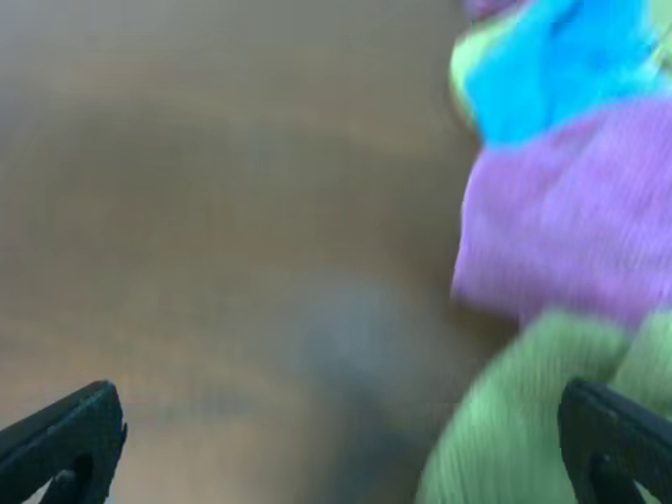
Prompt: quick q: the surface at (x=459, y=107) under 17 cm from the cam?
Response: No

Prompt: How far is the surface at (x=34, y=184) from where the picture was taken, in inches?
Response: 10.7 in

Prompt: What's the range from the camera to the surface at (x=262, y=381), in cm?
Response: 20.7 cm

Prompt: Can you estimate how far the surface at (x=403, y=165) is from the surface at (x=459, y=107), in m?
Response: 0.079 m

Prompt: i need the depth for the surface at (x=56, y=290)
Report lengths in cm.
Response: 23.0 cm

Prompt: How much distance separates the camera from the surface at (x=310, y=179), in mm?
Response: 282 mm

